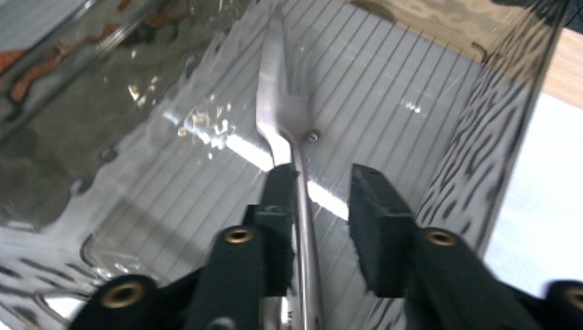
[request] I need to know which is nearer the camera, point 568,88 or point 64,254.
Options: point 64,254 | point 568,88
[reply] point 64,254
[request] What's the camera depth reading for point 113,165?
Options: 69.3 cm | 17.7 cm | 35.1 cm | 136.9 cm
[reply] 17.7 cm
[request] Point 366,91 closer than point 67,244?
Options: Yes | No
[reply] No
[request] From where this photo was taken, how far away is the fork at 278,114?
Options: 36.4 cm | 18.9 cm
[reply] 18.9 cm
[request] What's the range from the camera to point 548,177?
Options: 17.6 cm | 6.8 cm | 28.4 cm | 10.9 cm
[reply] 17.6 cm
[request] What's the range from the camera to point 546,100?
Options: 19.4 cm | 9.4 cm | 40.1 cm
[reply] 19.4 cm
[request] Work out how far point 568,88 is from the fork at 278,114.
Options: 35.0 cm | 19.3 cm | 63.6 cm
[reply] 19.3 cm
